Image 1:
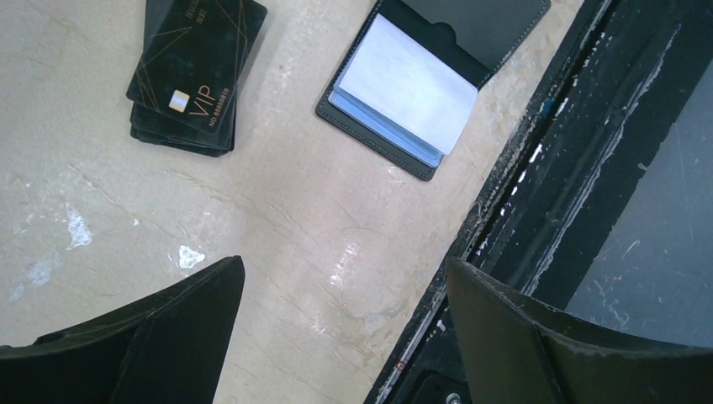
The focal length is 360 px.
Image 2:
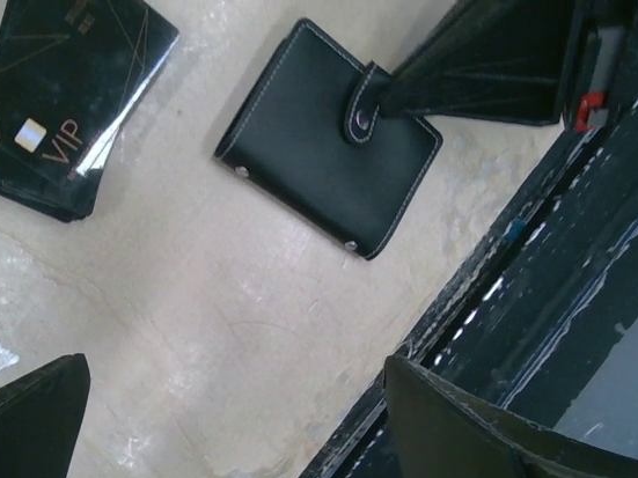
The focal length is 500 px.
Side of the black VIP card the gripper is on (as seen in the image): right
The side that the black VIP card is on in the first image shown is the left.
